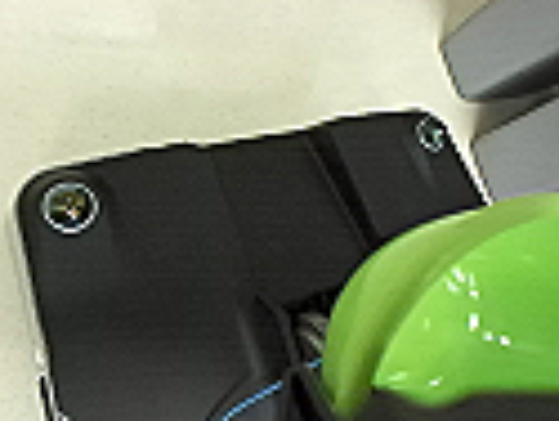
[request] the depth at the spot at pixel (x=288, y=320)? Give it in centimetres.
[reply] 40.3
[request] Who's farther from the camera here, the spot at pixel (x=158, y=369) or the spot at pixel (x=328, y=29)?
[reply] spot at pixel (x=328, y=29)
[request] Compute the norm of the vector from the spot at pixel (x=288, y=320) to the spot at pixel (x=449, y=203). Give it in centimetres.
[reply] 35.2
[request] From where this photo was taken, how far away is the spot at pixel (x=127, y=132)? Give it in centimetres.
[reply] 76.0
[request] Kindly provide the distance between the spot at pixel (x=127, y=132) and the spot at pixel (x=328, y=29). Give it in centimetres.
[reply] 58.0
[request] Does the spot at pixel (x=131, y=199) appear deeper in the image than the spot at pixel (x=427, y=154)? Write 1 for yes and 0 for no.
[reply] 0
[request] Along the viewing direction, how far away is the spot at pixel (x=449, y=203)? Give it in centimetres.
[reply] 62.6
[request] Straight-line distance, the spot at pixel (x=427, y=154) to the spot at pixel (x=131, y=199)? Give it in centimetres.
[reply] 44.7
